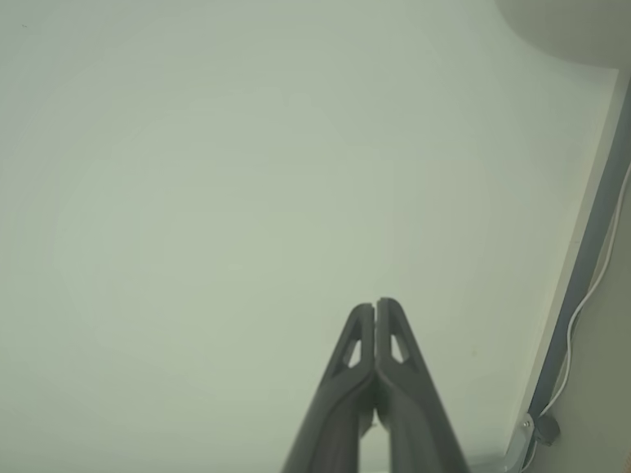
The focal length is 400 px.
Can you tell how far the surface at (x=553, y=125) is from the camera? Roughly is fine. It's 0.65 m away.
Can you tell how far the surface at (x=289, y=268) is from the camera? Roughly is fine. It's 0.74 m away.
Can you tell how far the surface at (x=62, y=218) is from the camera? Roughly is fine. It's 0.71 m away.
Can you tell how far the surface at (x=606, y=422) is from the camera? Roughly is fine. It's 0.67 m away.
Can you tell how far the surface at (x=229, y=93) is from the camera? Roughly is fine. It's 0.63 m away.
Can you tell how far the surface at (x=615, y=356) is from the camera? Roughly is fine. It's 0.66 m away.
